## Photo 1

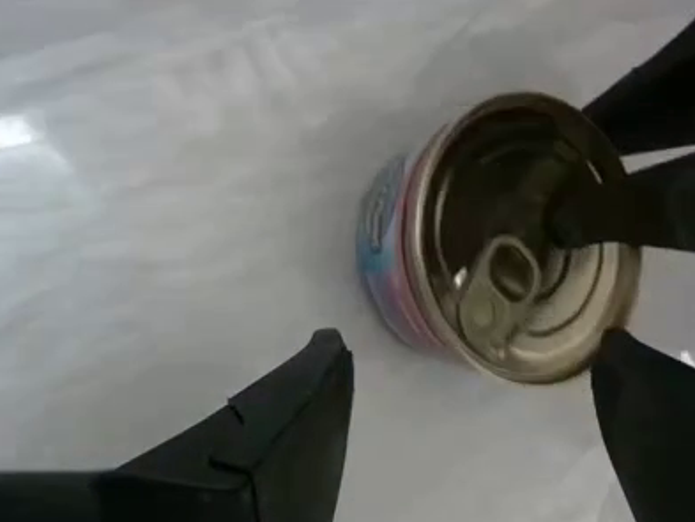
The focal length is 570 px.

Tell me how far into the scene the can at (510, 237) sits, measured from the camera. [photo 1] approximately 0.162 m
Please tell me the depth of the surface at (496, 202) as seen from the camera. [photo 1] approximately 0.161 m
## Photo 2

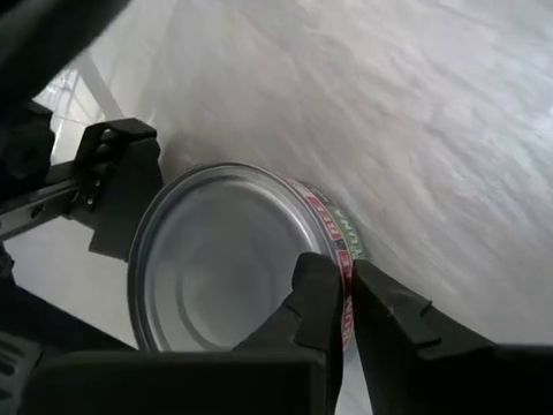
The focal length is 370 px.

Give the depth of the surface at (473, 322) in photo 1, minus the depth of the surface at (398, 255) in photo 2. 0.044 m
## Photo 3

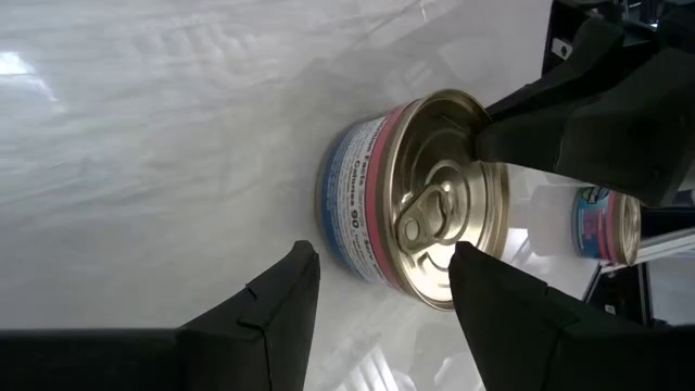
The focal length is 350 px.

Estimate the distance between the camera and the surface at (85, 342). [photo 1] approximately 0.158 m
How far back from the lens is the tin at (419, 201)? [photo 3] approximately 0.127 m
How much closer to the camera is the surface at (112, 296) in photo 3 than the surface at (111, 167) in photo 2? 0.075 m
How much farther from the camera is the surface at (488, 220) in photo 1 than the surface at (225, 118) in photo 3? 0.040 m
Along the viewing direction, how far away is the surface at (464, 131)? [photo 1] approximately 0.152 m
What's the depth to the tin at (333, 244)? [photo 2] approximately 0.104 m
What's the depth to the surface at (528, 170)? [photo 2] approximately 0.090 m
